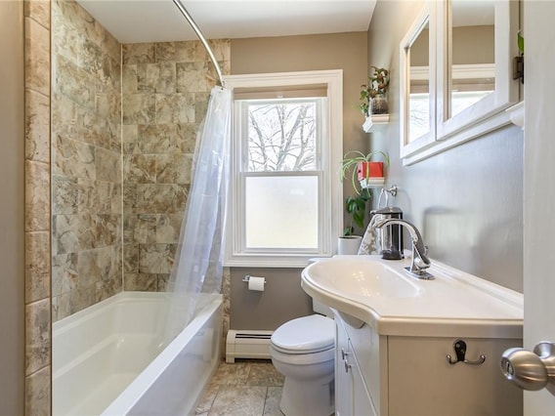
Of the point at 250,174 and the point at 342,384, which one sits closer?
the point at 342,384

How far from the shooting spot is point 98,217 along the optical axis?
2130 millimetres

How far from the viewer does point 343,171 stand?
214 centimetres

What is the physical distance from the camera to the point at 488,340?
630 mm

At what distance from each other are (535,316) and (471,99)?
2.25 ft

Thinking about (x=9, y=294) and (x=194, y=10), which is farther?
(x=194, y=10)

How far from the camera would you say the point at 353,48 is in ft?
7.48

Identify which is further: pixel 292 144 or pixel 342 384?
pixel 292 144

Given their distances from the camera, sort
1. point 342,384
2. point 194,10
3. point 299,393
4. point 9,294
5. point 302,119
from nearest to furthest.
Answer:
point 9,294 < point 342,384 < point 299,393 < point 194,10 < point 302,119

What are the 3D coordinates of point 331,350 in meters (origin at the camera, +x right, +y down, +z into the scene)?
(0.29, 0.77, 1.62)

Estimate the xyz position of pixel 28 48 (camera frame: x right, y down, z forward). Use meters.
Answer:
(-0.60, -0.38, 0.71)

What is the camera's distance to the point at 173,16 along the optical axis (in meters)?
2.09

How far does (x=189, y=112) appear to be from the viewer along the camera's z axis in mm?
2375

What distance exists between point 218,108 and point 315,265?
58.1 inches

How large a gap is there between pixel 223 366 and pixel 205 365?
0.32 meters

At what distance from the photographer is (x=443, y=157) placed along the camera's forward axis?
1091 mm

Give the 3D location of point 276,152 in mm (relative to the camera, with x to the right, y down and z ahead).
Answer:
(-13, -447, 2426)

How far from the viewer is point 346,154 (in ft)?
7.48

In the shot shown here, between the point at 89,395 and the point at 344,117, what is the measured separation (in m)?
2.49

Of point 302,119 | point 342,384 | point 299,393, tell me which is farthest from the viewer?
point 302,119

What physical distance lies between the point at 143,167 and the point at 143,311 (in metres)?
1.13

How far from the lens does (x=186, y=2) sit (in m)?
1.97

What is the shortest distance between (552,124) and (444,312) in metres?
0.44
